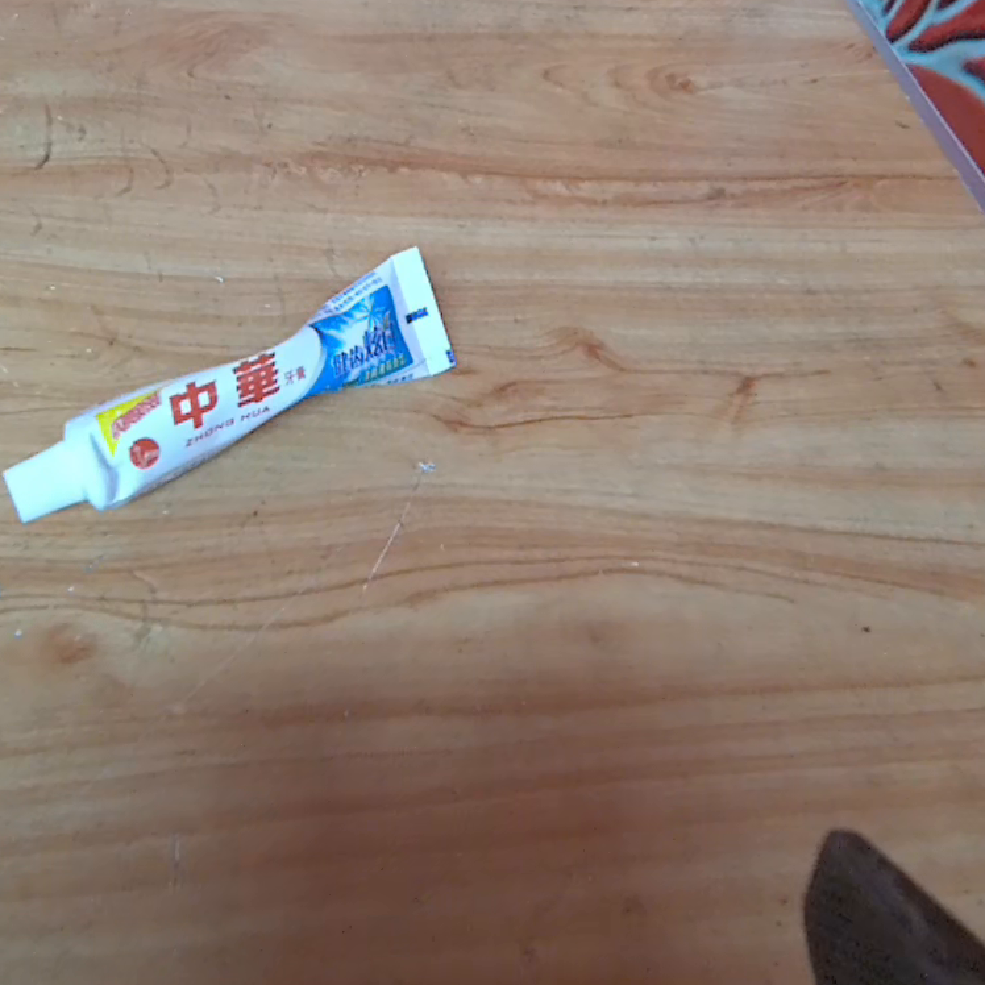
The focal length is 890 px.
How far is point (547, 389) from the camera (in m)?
0.224
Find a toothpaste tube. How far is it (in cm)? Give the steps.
Position in the image: (370, 341)
Endpoints: (6, 481), (435, 306)
Span in the image = √((435 - 6)² + (481 - 306)²) = 463 px
Actual span ≈ 10.3 cm
Depth = focal length · actual span / span in the image = 890 · 10.3 / 463 = 19.8 cm
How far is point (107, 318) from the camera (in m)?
0.223
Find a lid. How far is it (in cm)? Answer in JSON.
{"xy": [45, 483], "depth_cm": 17.8}
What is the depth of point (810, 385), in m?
0.235
